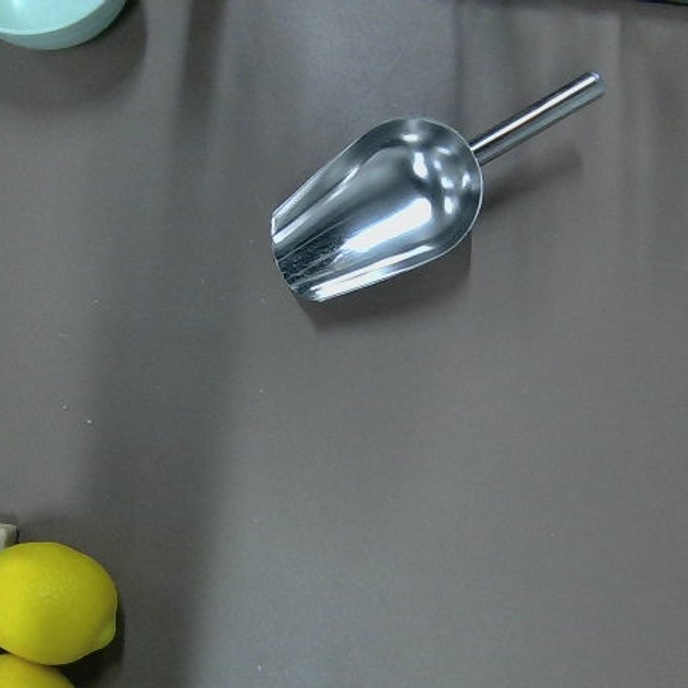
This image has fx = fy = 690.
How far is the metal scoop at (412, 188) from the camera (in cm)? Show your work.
Physical size: about 23.7 cm
Edges: (275, 257), (602, 94)
Size in the image = sqrt((602 - 275)^2 + (257 - 94)^2) = 365 px
Distance from the camera = focal length * physical size / size in the image = 690 * 23.7 / 365 = 44.8 cm
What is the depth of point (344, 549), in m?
0.463
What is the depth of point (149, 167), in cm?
49.4
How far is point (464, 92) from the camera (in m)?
0.502
